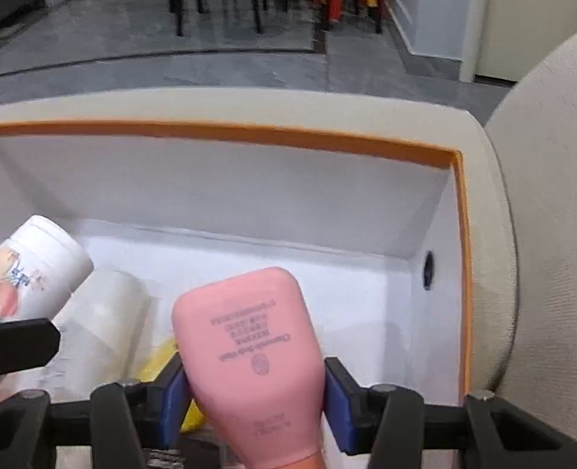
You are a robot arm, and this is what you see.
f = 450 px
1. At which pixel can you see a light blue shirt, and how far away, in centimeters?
This image doesn't seem to have a light blue shirt in it.
2. Depth estimate for the white case seen at x=104, y=329, please.
I'd say 24.9 cm.
3. What's the depth of the point at x=150, y=165 in this frame?
Close to 25.3 cm.
4. Is the pink bottle farther from the camera than the point at x=192, y=139, or is it the other way around?
The farther one is the point at x=192, y=139.
5. depth from camera for the point at x=560, y=221
The depth is 27.3 cm.
